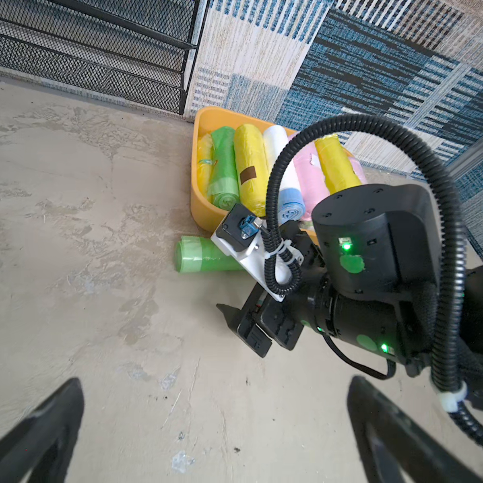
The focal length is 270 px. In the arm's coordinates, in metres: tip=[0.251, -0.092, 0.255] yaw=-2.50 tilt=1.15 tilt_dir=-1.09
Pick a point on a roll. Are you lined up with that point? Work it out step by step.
Roll: pixel (203, 259)
Going straight down, the gripper lands at: (142, 431)
Offset right in the picture ≈ 0.049 m
Offset up in the picture ≈ 0.181 m
Picture right, in the arm's axes = (cos(yaw), sin(yaw)) = (cos(-2.50), sin(-2.50)) = (-0.801, -0.598)
Picture up, in the arm's axes = (-sin(yaw), cos(yaw)) = (0.598, -0.801)
Move = offset right * picture right + offset up * picture up = 0.049 * (-0.801, -0.598) + 0.181 * (0.598, -0.801) = (0.069, -0.174) m
New position = tip + move = (0.251, -0.092) + (0.069, -0.174) = (0.320, -0.266) m
Length of the move = sqrt(0.069^2 + (-0.174)^2) = 0.187 m
Lined up (within 0.02 m)? 0.187 >= 0.02, so no
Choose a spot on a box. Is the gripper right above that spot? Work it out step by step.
Box: pixel (201, 205)
Going straight down, the gripper lands at: (142, 431)
Offset right in the picture ≈ 0.036 m
Offset up in the picture ≈ 0.245 m
Picture right, in the arm's axes = (cos(yaw), sin(yaw)) = (cos(-2.50), sin(-2.50)) = (-0.801, -0.598)
Picture up, in the arm's axes = (-sin(yaw), cos(yaw)) = (0.598, -0.801)
Move = offset right * picture right + offset up * picture up = 0.036 * (-0.801, -0.598) + 0.245 * (0.598, -0.801) = (0.118, -0.218) m
New position = tip + move = (0.251, -0.092) + (0.118, -0.218) = (0.369, -0.310) m
Length of the move = sqrt(0.118^2 + (-0.218)^2) = 0.248 m
Lined up (within 0.02 m)? 0.248 >= 0.02, so no
